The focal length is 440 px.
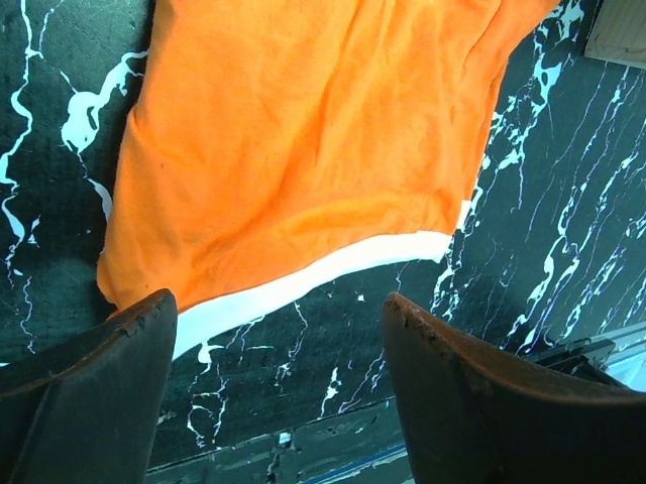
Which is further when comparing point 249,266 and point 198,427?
point 198,427

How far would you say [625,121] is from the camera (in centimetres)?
35.3

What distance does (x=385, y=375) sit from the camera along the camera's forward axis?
1.059ft

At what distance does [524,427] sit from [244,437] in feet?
0.768

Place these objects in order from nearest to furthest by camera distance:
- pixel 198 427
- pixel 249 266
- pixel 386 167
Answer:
1. pixel 249 266
2. pixel 386 167
3. pixel 198 427

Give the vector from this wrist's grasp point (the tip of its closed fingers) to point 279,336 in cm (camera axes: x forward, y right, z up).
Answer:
(9.3, -0.9, -3.3)

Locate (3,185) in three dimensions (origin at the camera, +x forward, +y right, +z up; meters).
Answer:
(0.135, -0.106, 0.019)

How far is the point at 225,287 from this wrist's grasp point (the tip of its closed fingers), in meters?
0.038

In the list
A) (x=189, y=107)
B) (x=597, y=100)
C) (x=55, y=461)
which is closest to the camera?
(x=55, y=461)

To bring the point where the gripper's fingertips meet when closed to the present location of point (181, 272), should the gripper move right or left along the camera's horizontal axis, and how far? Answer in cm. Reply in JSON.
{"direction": "left", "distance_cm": 3.9}

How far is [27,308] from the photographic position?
15.6cm

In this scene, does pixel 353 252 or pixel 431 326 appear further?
pixel 353 252

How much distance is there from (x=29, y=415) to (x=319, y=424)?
267 millimetres

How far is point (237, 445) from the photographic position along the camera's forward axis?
263 millimetres

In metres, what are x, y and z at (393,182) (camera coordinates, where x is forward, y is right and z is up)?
(0.210, 0.033, 0.028)

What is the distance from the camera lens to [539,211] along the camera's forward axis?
0.341 m

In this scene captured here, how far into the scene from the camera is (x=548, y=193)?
337mm

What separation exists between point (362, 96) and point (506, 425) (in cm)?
14.6

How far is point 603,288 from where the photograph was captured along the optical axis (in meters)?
0.494

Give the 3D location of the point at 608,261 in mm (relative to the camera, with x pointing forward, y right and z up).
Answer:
(464, 287, -20)

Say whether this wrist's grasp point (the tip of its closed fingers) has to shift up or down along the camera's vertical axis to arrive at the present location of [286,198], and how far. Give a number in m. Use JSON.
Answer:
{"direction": "up", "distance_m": 0.037}

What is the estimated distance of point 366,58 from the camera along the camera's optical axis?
178mm

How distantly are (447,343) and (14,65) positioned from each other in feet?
0.475

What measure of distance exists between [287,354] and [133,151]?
0.150m

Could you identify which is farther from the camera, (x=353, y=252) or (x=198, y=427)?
(x=198, y=427)

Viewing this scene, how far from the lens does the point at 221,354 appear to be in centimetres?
22.3

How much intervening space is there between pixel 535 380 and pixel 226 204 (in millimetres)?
124
